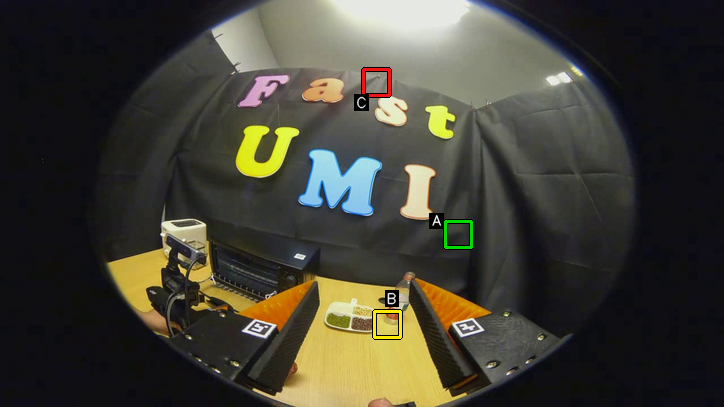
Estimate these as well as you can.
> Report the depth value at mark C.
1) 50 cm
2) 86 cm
2
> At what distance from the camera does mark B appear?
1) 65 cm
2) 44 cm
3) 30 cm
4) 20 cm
2
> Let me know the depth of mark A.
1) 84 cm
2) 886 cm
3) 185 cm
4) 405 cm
1
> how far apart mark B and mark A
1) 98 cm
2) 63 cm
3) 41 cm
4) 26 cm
2
